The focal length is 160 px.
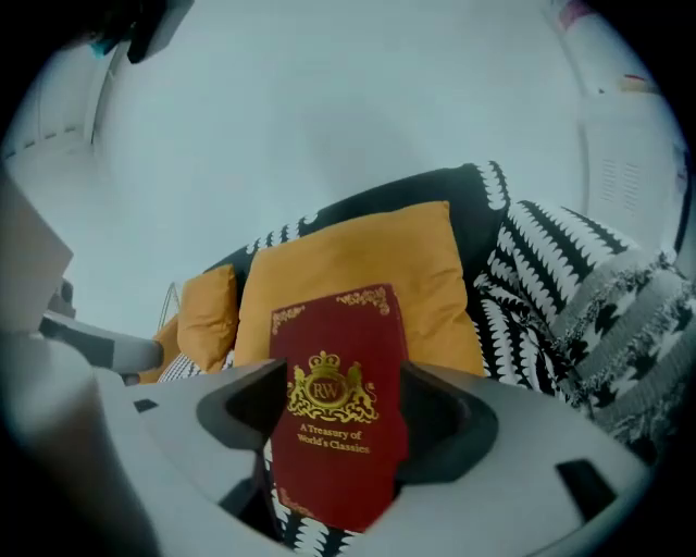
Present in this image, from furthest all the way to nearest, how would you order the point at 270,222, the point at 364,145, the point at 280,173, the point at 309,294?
the point at 270,222 > the point at 280,173 > the point at 364,145 > the point at 309,294

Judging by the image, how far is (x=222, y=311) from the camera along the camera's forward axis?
1.568ft

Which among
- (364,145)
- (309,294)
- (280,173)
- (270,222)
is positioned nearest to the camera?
(309,294)

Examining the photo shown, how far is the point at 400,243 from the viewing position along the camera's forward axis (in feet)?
0.82

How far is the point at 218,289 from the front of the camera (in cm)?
47.8

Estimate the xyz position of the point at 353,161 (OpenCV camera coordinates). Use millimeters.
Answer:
(18, -293, 362)

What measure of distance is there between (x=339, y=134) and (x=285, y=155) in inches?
6.44

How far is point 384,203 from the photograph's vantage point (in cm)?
35.6

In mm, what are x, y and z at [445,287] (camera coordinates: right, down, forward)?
(134, 13, 203)

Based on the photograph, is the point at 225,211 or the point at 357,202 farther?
the point at 225,211

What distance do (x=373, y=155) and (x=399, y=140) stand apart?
0.234 feet

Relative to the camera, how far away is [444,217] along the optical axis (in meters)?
0.26

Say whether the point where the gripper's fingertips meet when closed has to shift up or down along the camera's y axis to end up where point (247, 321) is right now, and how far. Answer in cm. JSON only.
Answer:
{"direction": "down", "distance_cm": 4.2}

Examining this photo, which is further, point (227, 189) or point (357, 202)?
point (227, 189)

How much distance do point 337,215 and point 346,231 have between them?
0.412ft

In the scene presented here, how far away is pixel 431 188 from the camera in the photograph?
1.036 ft

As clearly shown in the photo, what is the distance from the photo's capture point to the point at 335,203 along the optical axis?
0.42 m

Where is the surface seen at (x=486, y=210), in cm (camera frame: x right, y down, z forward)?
(29.6, -14.4, 27.2)

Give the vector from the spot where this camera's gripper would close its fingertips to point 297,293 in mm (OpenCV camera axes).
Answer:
(-81, -27, 179)

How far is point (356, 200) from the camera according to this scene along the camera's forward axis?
39.2 cm

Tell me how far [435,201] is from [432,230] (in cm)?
8.3

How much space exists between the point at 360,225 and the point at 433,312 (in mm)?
194

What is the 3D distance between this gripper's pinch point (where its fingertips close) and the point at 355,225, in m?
0.25

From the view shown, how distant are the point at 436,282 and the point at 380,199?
0.823 ft

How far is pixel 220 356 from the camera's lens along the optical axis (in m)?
0.44

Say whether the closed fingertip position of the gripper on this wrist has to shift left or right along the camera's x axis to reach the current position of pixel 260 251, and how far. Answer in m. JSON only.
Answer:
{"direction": "left", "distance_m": 0.229}

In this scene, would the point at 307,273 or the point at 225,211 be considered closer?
the point at 307,273
